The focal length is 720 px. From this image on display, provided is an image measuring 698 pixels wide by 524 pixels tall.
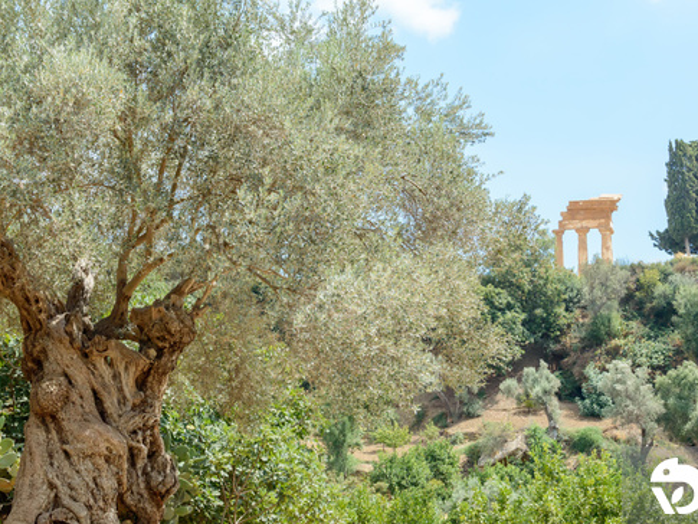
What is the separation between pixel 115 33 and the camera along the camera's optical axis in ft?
19.0

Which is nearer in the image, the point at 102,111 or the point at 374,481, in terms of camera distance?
the point at 102,111

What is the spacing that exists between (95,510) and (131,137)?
289 centimetres

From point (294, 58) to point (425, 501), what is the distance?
39.8 ft

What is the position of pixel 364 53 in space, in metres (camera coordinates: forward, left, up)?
(6.83, -0.15, 1.97)

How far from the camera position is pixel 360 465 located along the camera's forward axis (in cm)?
3408

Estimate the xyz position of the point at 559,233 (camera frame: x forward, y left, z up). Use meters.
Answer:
(52.76, -15.71, 2.10)

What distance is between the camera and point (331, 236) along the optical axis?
5.44 metres

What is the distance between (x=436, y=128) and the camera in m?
7.20

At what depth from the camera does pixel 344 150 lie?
5.61 metres

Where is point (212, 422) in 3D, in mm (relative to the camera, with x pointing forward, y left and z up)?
(9197, 1730, -2042)

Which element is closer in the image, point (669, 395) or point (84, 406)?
point (84, 406)

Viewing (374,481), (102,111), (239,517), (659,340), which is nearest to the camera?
(102,111)

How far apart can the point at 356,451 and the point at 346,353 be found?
32277 mm

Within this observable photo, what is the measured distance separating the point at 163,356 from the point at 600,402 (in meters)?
35.6

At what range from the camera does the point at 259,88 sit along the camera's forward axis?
18.2 ft

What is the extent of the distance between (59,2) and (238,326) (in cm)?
326

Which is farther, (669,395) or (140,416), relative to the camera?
(669,395)

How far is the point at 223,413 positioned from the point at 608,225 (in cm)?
4790

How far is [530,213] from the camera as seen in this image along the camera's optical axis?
794 cm

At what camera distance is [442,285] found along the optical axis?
6995 mm

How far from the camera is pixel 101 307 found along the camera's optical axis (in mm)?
7624

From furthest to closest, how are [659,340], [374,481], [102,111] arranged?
1. [659,340]
2. [374,481]
3. [102,111]
